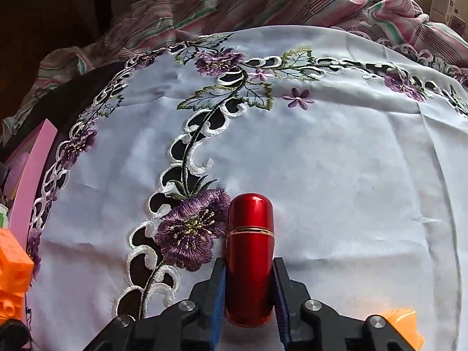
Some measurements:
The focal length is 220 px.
What distance is the red lipstick-like tube at 250,246 from the camera at in mm? No need to be exact.
Somewhere near 104 mm.
Would you say the red lipstick-like tube at 250,246 is wider than 10 mm? Reply YES or NO.
YES
